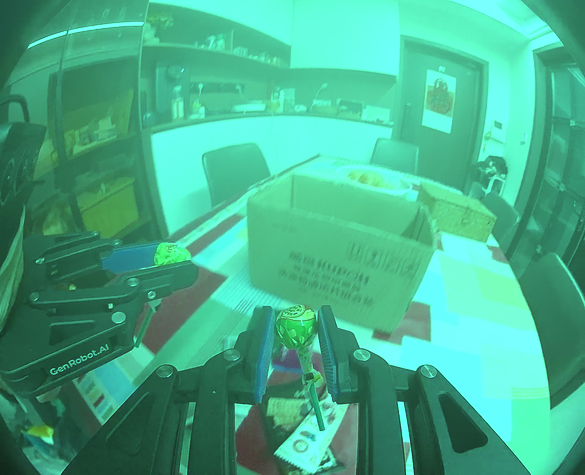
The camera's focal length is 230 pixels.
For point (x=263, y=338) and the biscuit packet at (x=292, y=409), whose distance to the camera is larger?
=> The biscuit packet at (x=292, y=409).
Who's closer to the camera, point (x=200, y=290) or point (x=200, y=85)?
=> Point (x=200, y=290).
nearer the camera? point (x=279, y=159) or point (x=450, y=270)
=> Point (x=450, y=270).
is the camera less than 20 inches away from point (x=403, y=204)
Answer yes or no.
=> Yes.
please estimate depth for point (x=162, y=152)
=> 32.9 inches.
